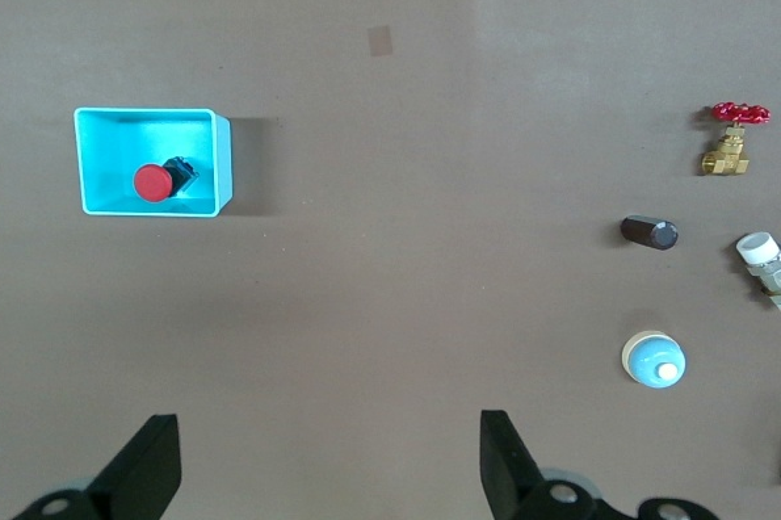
Estimate how much forward motion is left before the fingertips draw level with the red button. Reply in plain English. -> The forward offset of the red button from the gripper's fingertips along the gripper's pointing direction is 349 mm.
is the red button more right than the gripper fingers
Reply YES or NO. -> NO
In image space from the wrist cam, does the gripper go up or down toward the red button? Reply in plain English. -> In the camera picture, the vertical way to aim at the red button is up.
